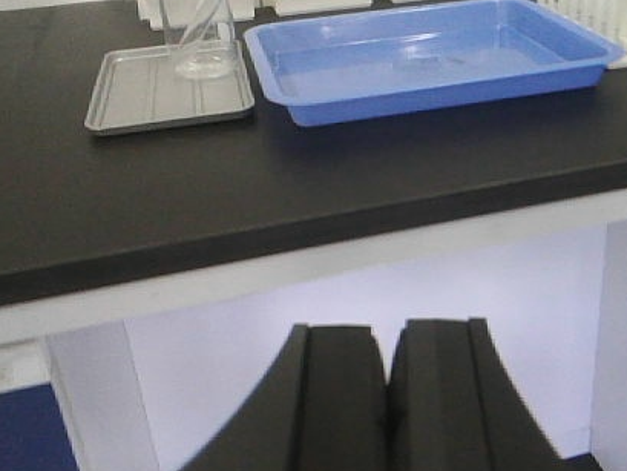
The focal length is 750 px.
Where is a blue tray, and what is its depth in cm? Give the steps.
Location: (416, 59)
Edge pixels: (259, 78), (595, 34)
Apparent size = sqrt((595 - 259)**2 + (78 - 34)**2) = 339 px
Actual size ~ 32.8 cm
Distance = focal length * actual size / apparent size = 750 * 32.8 / 339 = 72.6 cm
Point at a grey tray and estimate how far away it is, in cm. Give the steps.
Location: (137, 97)
Edge pixels: (92, 95), (245, 76)
Apparent size = sqrt((245 - 92)**2 + (95 - 76)**2) = 154 px
Actual size ~ 14.6 cm
Distance = focal length * actual size / apparent size = 750 * 14.6 / 154 = 71.1 cm
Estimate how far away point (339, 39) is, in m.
0.842
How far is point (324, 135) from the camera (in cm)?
63.4
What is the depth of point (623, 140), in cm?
59.7
